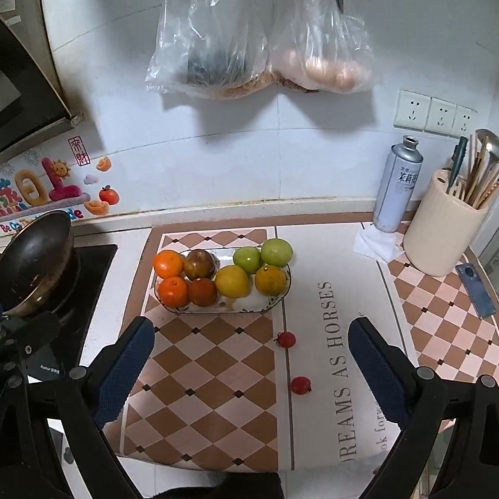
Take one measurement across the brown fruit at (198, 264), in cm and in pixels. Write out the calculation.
Real size ≈ 6.8 cm
Edge pixels: (183, 264), (217, 264)
Size in pixels = 217 - 183 = 34 px
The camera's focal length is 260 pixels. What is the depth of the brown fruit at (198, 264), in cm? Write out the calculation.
Depth = focal length * real size / size in pixels = 260 * 6.8 / 34 = 52.0 cm
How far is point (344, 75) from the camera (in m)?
0.30
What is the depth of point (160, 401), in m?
0.37
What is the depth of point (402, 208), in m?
0.52
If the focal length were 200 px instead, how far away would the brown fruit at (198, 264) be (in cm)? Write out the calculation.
Depth = focal length * real size / size in pixels = 200 * 6.8 / 34 = 40.0 cm
